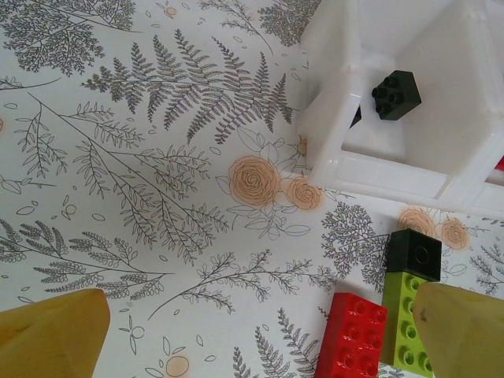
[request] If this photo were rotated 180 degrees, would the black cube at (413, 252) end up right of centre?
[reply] No.
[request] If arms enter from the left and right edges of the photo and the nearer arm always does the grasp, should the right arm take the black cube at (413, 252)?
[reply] Yes.
